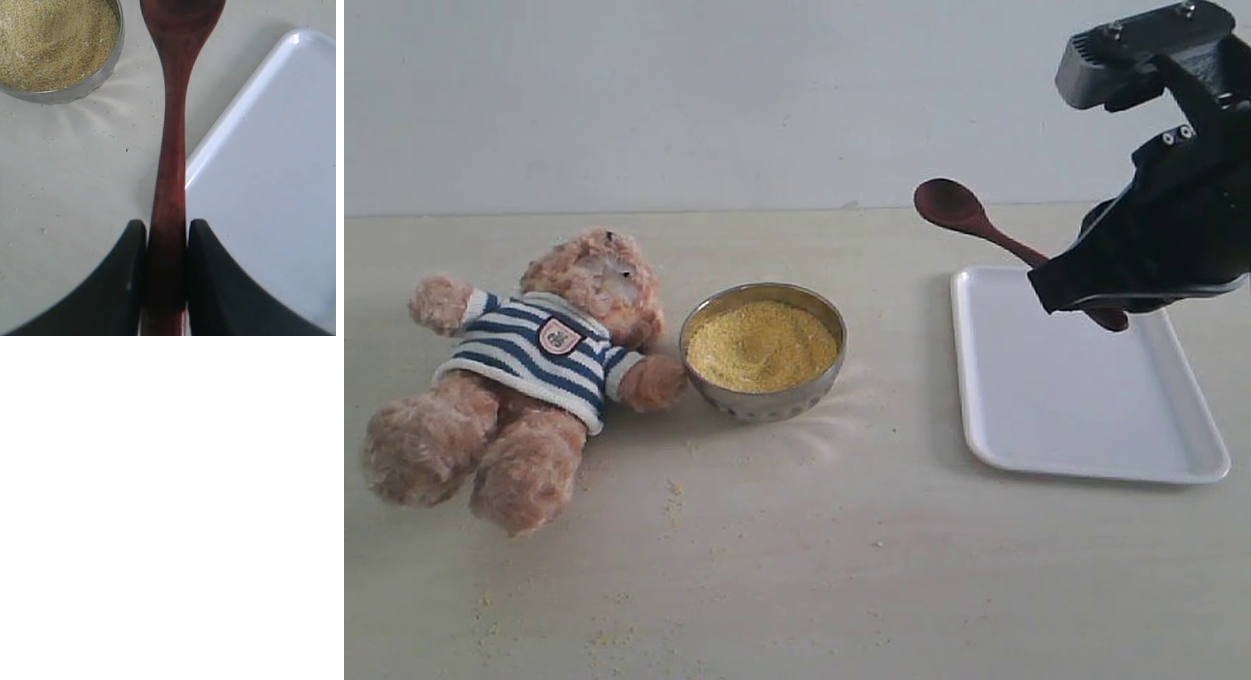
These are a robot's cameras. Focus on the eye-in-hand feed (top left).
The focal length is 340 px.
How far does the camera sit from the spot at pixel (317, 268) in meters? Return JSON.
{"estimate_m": 0.316}
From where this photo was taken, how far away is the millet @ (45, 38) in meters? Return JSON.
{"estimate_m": 0.330}
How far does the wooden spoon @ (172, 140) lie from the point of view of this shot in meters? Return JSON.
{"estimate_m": 0.119}
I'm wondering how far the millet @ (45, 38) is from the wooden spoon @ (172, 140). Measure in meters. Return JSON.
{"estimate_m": 0.269}
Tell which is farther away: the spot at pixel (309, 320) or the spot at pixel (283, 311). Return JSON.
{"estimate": "spot at pixel (309, 320)"}
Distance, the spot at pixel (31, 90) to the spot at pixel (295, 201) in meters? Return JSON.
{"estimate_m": 0.262}
